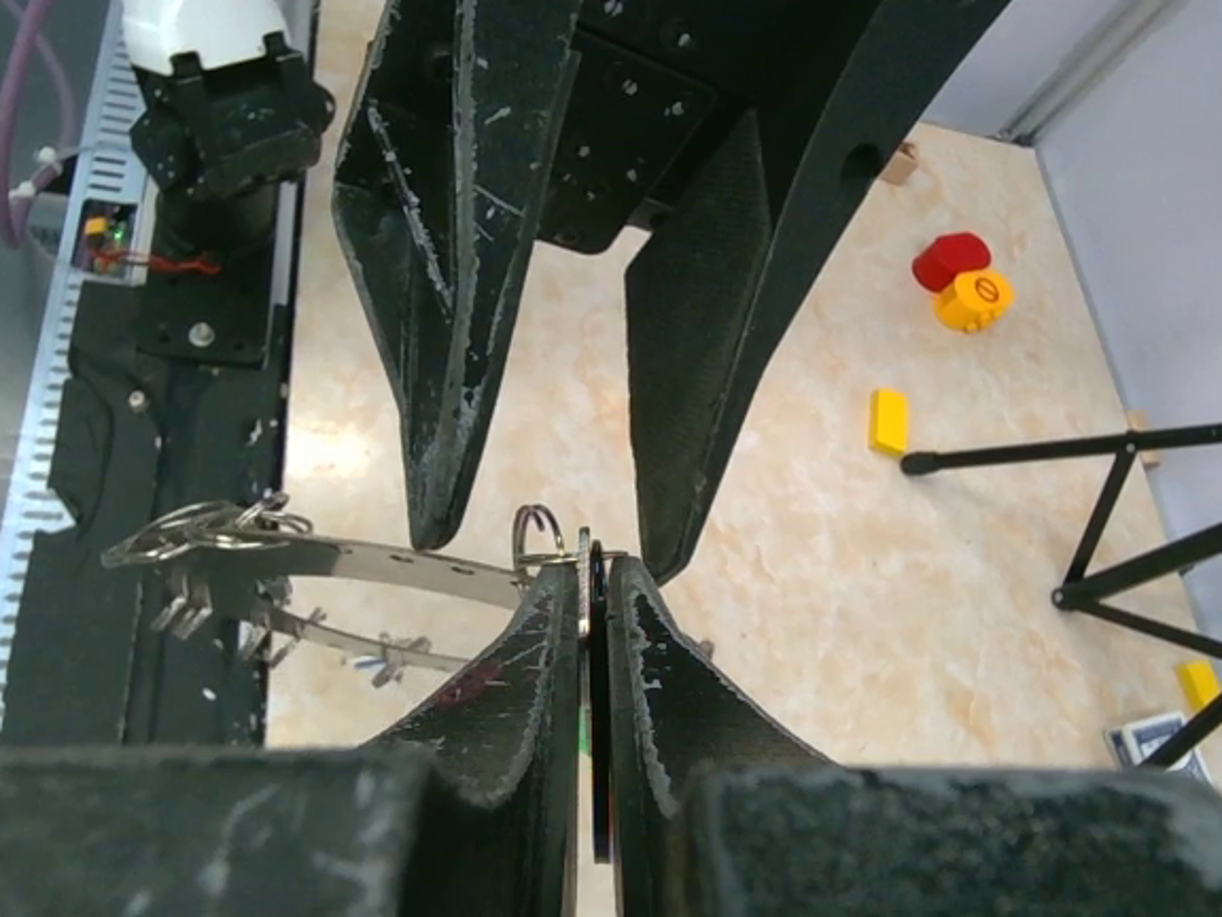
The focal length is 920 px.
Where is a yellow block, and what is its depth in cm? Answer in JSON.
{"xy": [976, 300], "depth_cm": 76.3}
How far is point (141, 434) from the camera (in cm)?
50.1
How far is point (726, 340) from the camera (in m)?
0.159
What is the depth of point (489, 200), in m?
0.133
